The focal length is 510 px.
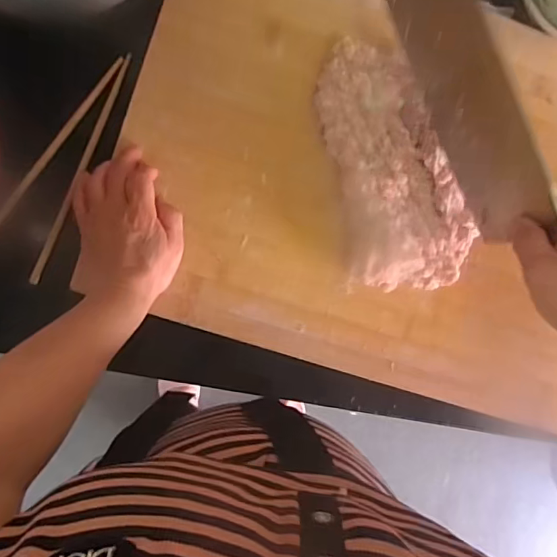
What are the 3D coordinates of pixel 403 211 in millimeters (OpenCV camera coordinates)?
(119, -62, 486)

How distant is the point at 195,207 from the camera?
0.48 m

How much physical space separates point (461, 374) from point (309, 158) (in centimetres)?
25.8

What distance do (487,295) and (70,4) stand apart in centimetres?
45.2

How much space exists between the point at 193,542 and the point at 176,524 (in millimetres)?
13

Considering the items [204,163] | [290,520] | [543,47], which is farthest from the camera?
[543,47]

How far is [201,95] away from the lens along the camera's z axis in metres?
0.49

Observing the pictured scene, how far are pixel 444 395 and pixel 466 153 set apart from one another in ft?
0.78

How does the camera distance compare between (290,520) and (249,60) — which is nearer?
(290,520)

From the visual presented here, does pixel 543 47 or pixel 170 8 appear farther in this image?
pixel 543 47

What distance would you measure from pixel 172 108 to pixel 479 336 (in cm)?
36.7

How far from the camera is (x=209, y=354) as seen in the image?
2.719 ft

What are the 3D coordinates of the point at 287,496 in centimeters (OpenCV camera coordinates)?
(0.6, 12.3, 28.3)

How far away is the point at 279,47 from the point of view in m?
0.51

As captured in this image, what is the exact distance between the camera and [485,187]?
1.288ft

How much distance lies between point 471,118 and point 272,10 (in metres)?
0.24

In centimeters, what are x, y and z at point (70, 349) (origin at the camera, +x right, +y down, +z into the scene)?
(-14.7, 5.2, 36.3)

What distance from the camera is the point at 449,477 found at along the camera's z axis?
126.3 centimetres

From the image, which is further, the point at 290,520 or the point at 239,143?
the point at 239,143

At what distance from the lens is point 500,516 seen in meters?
1.22

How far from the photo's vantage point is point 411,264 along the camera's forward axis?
18.68 inches

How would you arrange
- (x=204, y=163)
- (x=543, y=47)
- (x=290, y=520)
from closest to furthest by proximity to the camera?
(x=290, y=520)
(x=204, y=163)
(x=543, y=47)

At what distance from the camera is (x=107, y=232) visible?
441 millimetres
